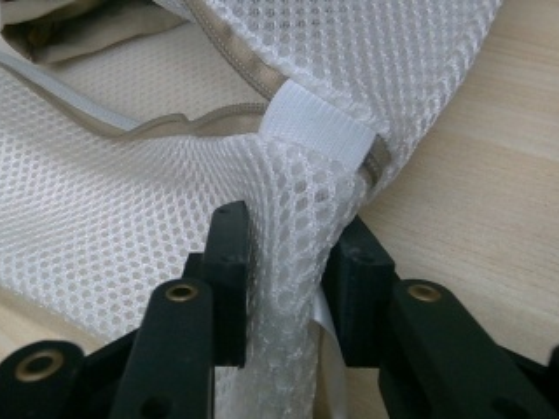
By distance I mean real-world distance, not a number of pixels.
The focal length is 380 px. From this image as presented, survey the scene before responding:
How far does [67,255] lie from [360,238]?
0.314ft

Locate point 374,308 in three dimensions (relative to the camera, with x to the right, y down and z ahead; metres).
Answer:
(0.019, 0.020, 0.077)

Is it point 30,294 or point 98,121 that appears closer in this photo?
point 30,294

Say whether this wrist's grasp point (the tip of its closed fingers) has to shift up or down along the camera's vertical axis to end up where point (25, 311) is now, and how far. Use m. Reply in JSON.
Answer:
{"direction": "down", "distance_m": 0.025}

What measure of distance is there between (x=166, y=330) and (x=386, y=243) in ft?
0.27

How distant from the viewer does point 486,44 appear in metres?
0.15

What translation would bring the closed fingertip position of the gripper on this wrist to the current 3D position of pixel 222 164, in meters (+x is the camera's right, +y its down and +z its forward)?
(-0.017, -0.022, 0.001)

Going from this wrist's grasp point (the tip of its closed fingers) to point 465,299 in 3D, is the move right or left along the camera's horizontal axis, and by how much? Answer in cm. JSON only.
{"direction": "right", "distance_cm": 5.4}

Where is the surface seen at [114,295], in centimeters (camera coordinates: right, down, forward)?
(-4.9, 2.5, 10.8)

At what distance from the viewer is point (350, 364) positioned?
0.08 meters

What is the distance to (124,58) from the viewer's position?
173mm

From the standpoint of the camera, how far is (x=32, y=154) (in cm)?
15.3

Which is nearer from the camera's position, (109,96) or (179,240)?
(179,240)

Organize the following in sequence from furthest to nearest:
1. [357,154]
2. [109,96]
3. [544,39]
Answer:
[109,96] > [544,39] > [357,154]

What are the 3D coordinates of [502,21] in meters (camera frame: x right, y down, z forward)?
(0.085, -0.072, 0.152)

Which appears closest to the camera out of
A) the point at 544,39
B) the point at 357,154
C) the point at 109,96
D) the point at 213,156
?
the point at 357,154

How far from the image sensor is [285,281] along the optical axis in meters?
0.08

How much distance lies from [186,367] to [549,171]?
0.13 meters

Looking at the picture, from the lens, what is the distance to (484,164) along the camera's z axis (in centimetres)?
12.9

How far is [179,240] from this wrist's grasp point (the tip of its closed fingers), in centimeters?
3.0

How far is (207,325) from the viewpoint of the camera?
2.42 inches

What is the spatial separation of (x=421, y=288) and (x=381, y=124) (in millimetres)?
44

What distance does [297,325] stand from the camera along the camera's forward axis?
81mm

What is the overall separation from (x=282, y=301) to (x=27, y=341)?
84 millimetres

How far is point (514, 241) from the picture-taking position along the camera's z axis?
4.66 inches

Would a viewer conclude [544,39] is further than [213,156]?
Yes
